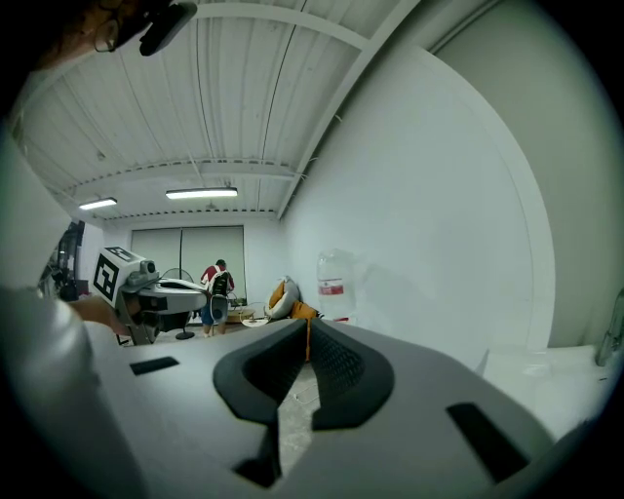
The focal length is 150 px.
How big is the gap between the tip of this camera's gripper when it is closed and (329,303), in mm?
894

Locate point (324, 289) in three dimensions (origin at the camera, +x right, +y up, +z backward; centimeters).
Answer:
(7.1, -28.9, -95.9)

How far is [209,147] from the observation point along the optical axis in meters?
1.499

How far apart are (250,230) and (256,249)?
0.553 metres

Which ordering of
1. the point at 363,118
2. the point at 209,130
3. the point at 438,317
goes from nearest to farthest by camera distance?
1. the point at 438,317
2. the point at 363,118
3. the point at 209,130

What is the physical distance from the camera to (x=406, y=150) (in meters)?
0.685

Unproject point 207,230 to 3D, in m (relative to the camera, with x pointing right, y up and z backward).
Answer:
(-2.947, 0.454, -3.549)

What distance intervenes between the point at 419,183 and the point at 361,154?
61.1cm

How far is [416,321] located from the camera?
2.206 ft

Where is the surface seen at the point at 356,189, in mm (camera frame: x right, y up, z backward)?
(357, 479, -1155)

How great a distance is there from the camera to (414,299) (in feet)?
2.295

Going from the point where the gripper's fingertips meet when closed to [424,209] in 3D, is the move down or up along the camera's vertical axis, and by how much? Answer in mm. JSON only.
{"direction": "up", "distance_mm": 248}

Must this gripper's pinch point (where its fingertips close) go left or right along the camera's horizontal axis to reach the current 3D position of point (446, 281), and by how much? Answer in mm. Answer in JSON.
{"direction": "right", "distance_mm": 628}

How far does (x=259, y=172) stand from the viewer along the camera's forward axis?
2.055 m

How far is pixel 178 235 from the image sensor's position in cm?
322.3

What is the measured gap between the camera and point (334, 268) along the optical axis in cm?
94.2

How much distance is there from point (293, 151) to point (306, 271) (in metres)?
1.855

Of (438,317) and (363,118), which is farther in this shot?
(363,118)

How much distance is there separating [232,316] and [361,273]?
2.772 m

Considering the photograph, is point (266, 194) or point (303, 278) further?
point (266, 194)

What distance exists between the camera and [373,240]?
3.299 ft

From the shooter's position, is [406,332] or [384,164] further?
[384,164]

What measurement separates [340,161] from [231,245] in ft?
11.595

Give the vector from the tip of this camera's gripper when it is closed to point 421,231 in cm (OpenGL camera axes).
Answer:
(57.1, 13.3, -55.8)

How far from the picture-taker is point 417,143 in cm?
60.6

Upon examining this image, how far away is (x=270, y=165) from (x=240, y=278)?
2.879 meters

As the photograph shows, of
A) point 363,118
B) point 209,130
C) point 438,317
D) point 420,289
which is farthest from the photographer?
point 209,130
